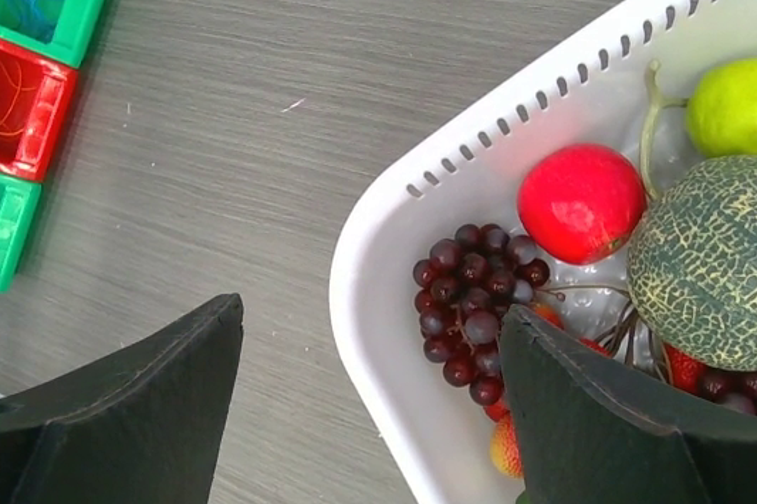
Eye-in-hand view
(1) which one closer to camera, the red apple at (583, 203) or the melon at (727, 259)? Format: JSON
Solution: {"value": "melon"}
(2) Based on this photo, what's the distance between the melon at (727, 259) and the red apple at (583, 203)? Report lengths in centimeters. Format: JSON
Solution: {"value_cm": 8.9}
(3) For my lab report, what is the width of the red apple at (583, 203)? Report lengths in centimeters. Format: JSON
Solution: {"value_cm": 7.5}
